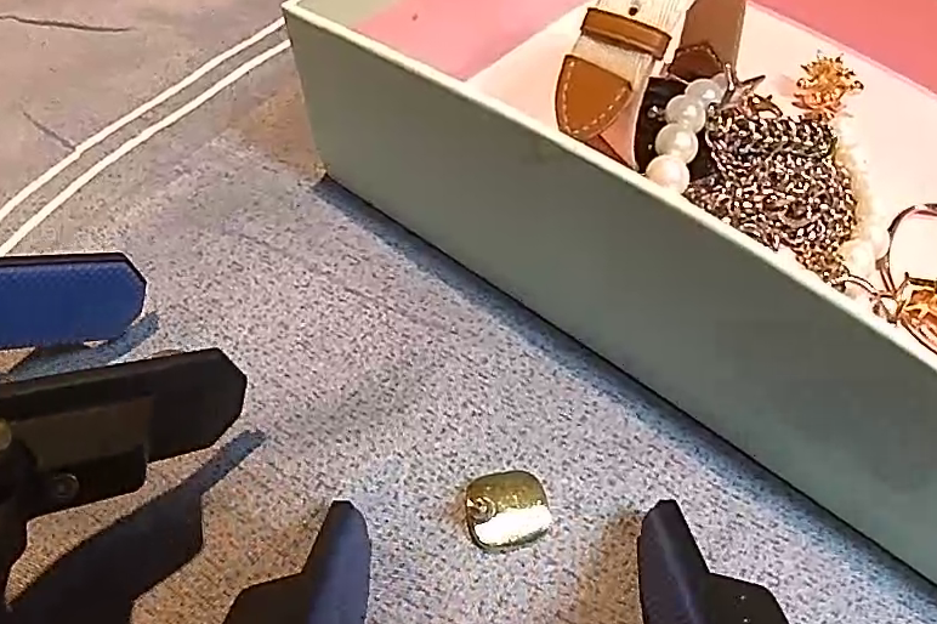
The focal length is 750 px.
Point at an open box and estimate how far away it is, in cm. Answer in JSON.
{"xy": [623, 319], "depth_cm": 13.2}
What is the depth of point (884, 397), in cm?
9.9
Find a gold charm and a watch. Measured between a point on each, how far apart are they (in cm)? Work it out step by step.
Gold charm: at (507, 510), depth ≈ 12.7 cm
Watch: at (648, 28), depth ≈ 13.3 cm
Difference in the image plane ≈ 9.3 cm
Depth difference = 13.3 − 12.7 = 0.6 cm
Total distance = √(difference in the image plane² + depth difference²) = √(9.3² + 0.6²) = 9.3 cm
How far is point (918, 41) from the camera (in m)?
0.191
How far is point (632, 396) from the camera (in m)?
0.142
